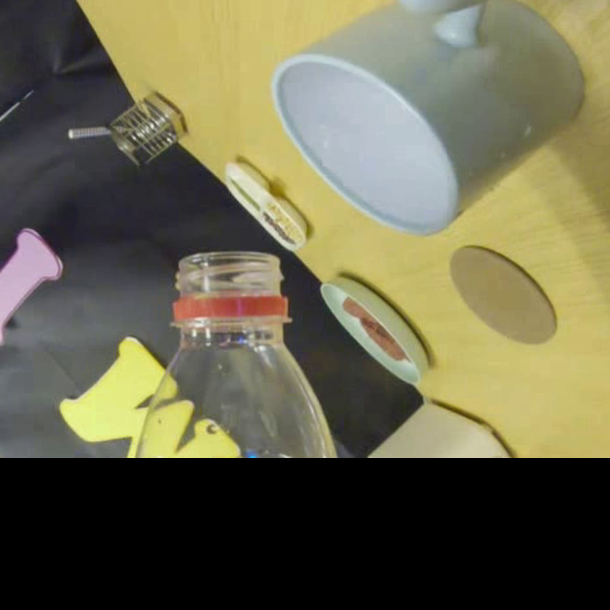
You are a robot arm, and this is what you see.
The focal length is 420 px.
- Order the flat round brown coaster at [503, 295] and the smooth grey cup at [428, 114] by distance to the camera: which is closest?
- the smooth grey cup
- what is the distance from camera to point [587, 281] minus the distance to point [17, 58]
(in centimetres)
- about -59.6 centimeters
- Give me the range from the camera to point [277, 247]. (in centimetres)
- about 84.7 centimeters
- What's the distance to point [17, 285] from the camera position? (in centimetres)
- about 81.6 centimeters
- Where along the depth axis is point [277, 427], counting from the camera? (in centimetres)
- about 8.9 centimeters
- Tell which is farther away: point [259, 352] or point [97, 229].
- point [97, 229]
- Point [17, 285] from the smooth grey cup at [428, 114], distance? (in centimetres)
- about 100.5 centimeters
